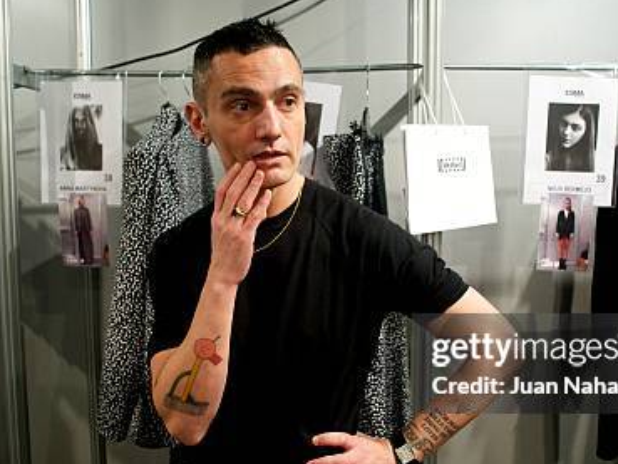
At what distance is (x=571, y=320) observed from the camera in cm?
143

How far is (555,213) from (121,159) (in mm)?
932

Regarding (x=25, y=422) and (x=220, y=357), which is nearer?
(x=220, y=357)

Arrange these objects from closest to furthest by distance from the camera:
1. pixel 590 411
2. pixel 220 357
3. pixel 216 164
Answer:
pixel 220 357, pixel 590 411, pixel 216 164

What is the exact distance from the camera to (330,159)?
1199 mm

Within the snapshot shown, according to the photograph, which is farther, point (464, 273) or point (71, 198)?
point (464, 273)

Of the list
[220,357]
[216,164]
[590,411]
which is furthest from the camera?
[216,164]

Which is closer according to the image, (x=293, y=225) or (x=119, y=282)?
(x=293, y=225)

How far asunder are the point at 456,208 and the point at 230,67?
0.53 metres

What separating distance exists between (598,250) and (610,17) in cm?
62

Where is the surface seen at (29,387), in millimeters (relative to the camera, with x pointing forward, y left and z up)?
(1536, 742, -414)

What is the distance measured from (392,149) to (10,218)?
0.90m

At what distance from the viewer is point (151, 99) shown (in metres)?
1.50

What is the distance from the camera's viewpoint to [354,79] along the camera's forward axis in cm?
145

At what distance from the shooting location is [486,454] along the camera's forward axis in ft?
5.01

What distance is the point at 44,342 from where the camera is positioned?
1.55 metres

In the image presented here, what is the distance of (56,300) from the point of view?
1.56 meters

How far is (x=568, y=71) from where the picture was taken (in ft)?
4.19

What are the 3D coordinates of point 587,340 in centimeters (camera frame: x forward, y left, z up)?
(122, -59, -23)

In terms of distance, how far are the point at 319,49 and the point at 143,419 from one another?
3.17 feet

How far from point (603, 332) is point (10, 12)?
143 centimetres

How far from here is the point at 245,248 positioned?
2.34 ft

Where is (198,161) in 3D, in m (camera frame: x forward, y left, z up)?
(1.25, 0.24, 0.15)
